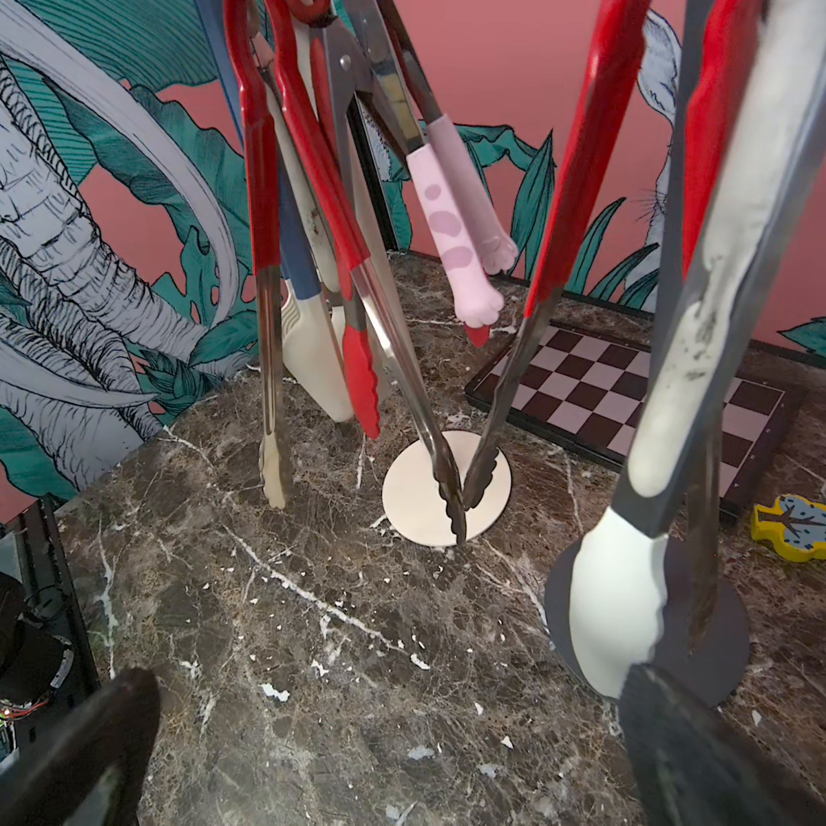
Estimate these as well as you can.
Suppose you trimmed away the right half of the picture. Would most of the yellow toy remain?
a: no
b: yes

a: no

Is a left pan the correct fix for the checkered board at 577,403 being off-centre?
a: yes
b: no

b: no

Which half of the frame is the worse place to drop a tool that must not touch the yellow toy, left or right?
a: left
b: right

b: right

